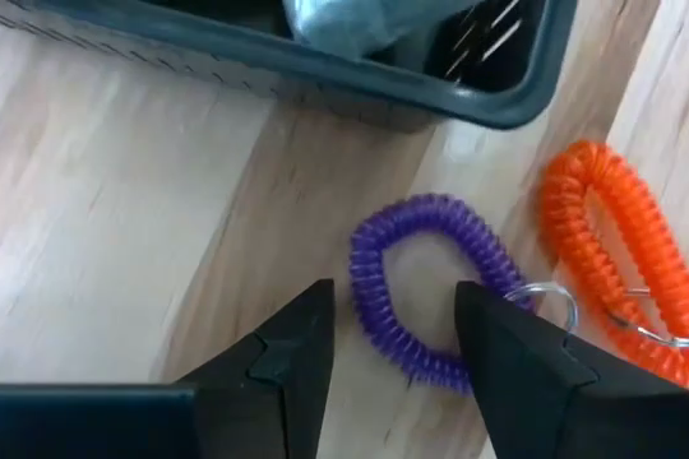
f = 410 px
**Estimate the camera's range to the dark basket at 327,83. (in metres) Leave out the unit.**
0.060

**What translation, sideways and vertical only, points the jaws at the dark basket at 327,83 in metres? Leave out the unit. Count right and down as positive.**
[-0.014, -0.055]

